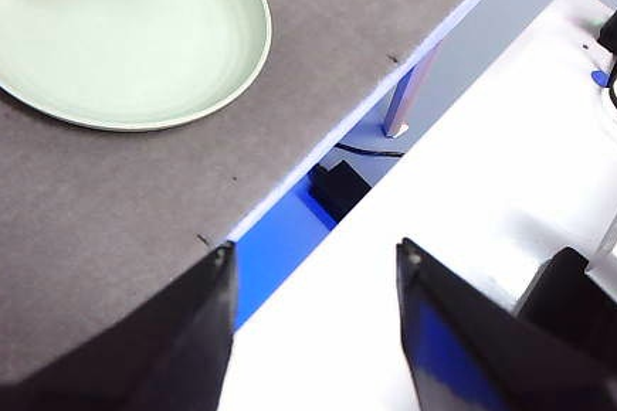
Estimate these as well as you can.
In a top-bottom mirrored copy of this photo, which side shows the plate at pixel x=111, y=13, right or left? Left
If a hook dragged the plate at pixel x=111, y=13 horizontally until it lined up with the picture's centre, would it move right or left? Right
